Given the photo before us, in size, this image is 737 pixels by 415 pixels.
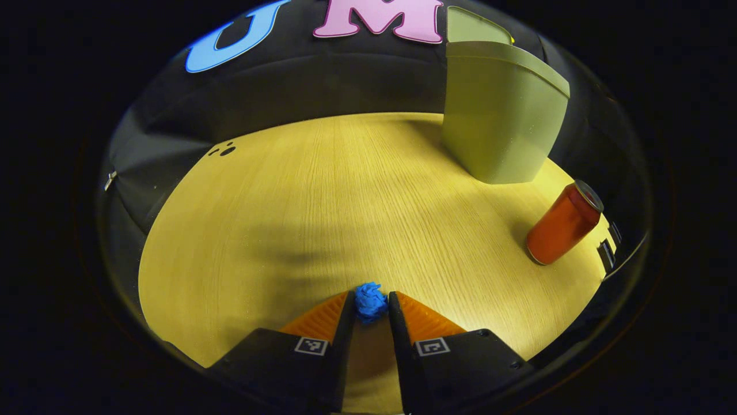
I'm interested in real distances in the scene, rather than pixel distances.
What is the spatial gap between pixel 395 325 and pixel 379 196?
0.18 meters

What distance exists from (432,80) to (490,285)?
1.877 ft

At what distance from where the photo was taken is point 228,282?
143 mm

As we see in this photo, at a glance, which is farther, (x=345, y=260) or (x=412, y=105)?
(x=412, y=105)

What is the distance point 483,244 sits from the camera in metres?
0.18

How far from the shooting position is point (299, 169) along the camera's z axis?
0.931 feet

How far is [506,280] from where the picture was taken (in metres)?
0.15

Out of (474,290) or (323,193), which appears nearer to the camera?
(474,290)

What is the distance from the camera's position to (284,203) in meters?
0.23

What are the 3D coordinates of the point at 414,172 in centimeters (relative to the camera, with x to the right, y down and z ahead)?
(6.9, -6.9, 27.6)

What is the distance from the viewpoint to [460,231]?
0.643ft

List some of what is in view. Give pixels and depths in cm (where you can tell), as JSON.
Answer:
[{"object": "pale wooden bench", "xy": [322, 196], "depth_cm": 23.7}, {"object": "orange pop can", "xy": [561, 225]}, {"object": "green garbage bin", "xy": [498, 115], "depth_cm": 17.3}, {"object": "blue crumpled paper", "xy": [370, 301], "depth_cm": 11.6}]

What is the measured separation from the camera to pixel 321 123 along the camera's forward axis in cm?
44.5

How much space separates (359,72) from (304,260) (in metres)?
0.51

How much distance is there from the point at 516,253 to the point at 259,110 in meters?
0.67

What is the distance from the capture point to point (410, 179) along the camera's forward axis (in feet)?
0.86

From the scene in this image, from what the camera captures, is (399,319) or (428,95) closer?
(399,319)

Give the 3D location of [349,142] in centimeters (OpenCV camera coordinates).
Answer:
(-4.4, -16.3, 35.4)
